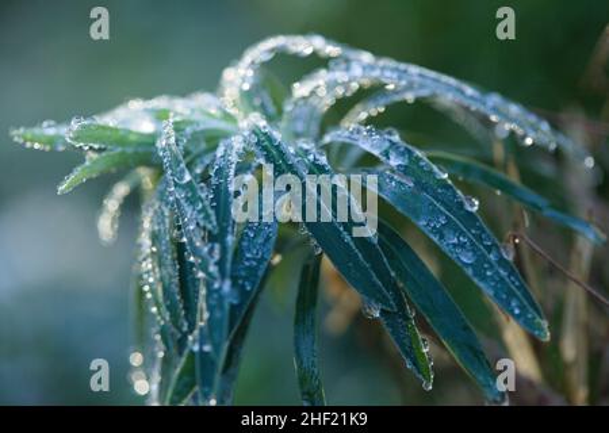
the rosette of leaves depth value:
0.301 m.
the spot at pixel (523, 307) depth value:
0.280 m.
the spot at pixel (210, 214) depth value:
0.270 m.
